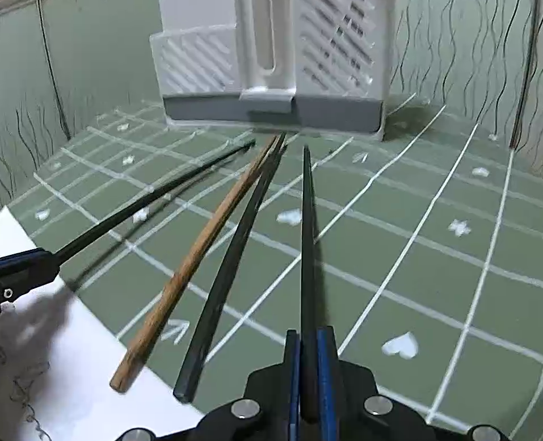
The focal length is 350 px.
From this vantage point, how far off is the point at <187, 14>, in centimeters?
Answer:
About 30.6 centimeters
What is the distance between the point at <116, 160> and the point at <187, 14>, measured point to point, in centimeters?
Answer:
About 16.4 centimeters
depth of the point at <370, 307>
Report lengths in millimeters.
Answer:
About 159 millimeters
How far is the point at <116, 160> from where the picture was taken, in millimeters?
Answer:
About 324 millimeters
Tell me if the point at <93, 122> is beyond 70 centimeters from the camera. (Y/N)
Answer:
N
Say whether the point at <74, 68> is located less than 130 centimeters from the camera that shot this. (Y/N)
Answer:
Y
